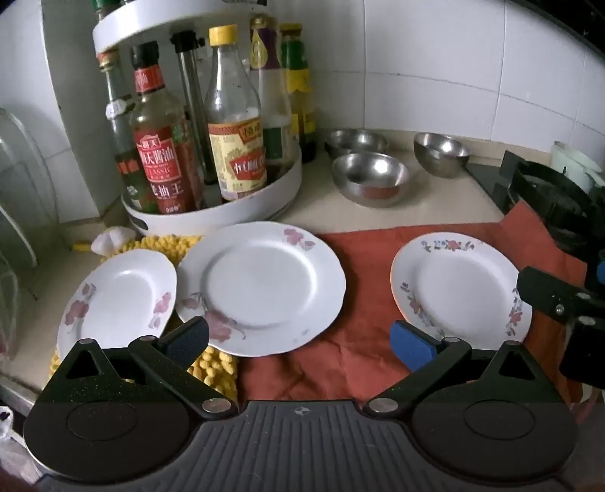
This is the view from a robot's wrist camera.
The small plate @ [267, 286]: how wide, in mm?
Approximately 173 millimetres
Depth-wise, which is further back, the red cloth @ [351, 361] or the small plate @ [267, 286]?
The small plate
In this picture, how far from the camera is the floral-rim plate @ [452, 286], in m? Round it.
Approximately 0.28 metres
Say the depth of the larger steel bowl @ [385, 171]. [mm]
Approximately 428 millimetres
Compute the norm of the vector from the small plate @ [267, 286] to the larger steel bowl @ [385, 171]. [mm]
Approximately 272 millimetres
